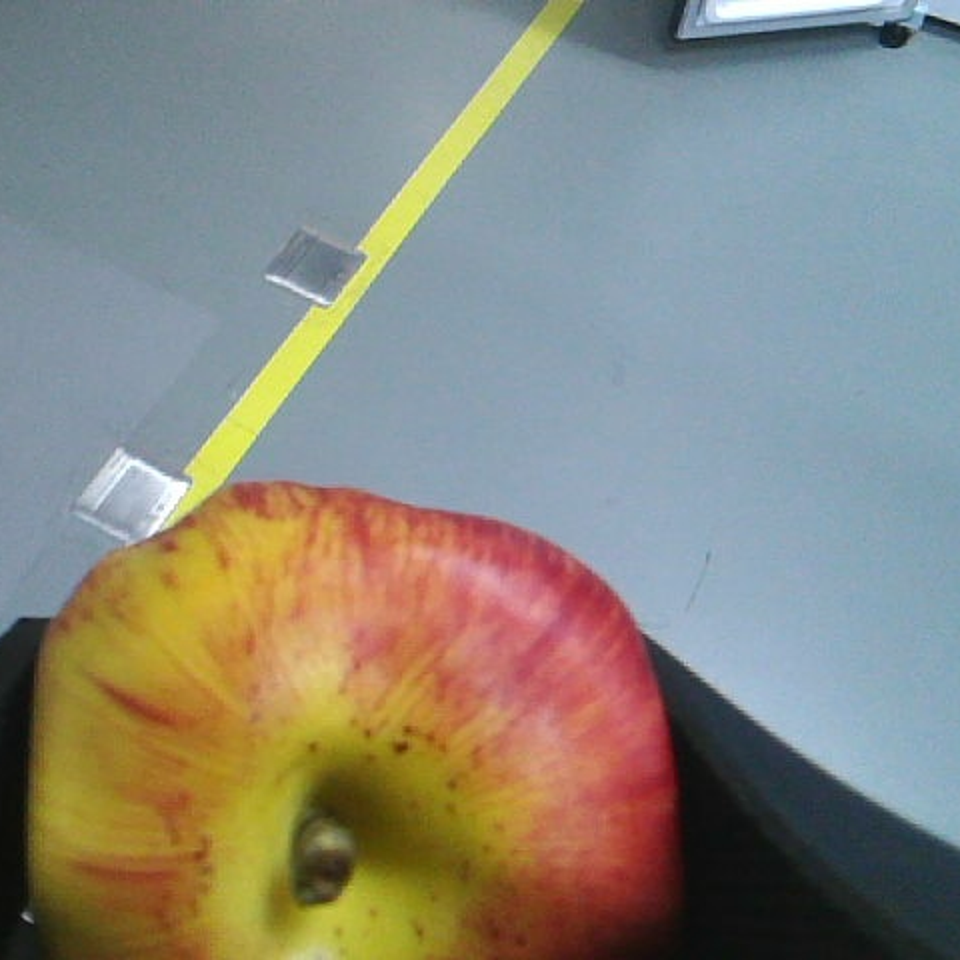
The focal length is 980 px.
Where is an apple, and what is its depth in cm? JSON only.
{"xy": [353, 725], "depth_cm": 9.4}
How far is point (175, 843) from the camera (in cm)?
8.9
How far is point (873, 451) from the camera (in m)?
1.286
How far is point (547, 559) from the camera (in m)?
0.104
